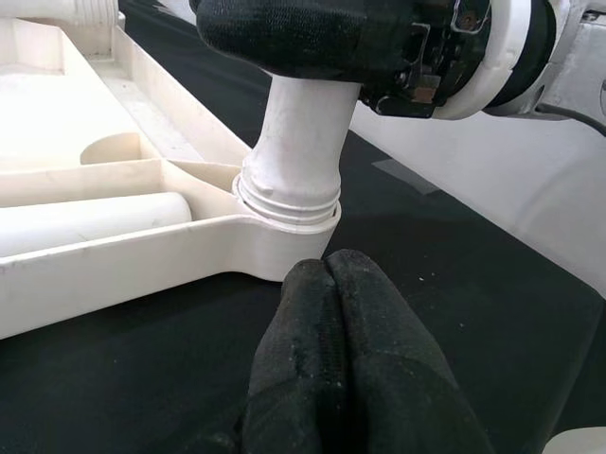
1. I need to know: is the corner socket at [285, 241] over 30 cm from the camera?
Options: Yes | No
No
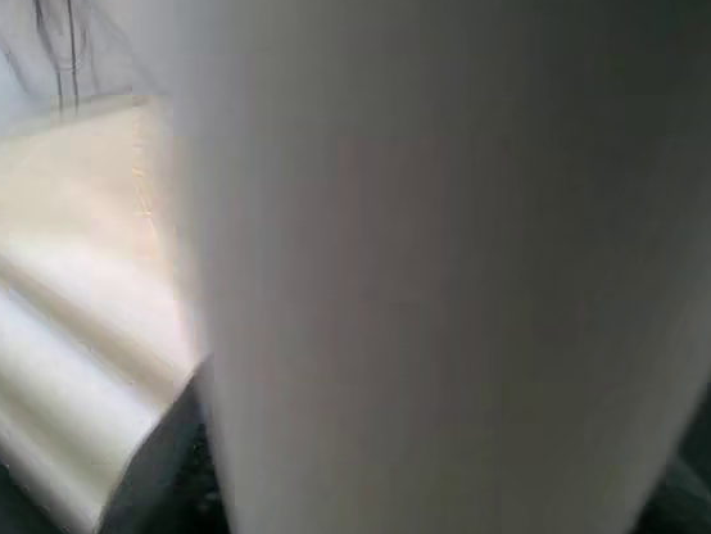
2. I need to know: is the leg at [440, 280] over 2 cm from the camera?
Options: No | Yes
Yes
